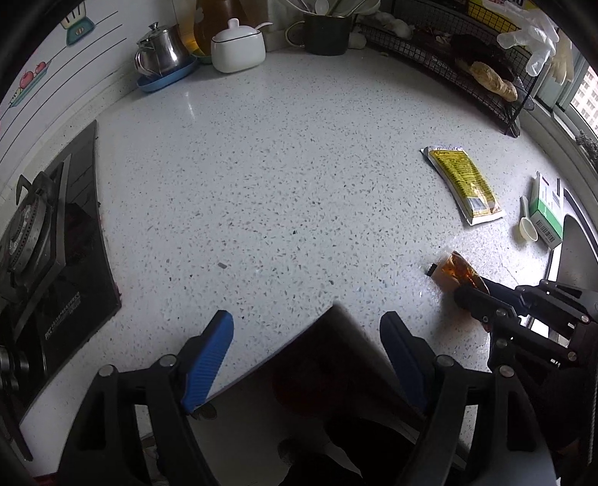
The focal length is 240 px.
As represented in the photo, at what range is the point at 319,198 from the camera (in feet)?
0.61

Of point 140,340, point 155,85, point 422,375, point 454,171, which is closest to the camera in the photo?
point 422,375

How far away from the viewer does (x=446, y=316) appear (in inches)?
5.63

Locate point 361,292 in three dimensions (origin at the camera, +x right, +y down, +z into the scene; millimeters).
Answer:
(43, 34, 154)

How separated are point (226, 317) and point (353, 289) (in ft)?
0.28

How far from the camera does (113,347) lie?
0.13 m

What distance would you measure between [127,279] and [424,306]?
9.30 inches

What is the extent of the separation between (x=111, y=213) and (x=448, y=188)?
0.35 metres

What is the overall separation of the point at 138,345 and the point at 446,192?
30.0cm

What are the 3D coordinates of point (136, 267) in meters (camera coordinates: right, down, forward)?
(-0.137, 0.020, 0.163)

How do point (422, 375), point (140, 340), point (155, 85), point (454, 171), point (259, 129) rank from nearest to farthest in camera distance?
point (422, 375)
point (140, 340)
point (454, 171)
point (259, 129)
point (155, 85)

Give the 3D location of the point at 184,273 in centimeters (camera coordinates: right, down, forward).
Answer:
(-8.6, 2.2, 16.1)

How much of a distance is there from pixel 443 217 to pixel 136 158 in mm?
336

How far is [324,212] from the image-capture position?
0.18 meters

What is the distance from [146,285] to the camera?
156 millimetres

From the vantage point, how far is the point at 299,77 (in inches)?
11.24

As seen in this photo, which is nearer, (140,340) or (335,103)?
(140,340)

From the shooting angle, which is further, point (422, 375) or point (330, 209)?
point (330, 209)

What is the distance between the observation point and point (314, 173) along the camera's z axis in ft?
0.65

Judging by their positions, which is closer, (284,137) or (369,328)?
(369,328)

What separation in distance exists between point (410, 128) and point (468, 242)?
151 millimetres

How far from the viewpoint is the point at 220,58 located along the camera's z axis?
0.27 metres

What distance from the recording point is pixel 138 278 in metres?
0.16
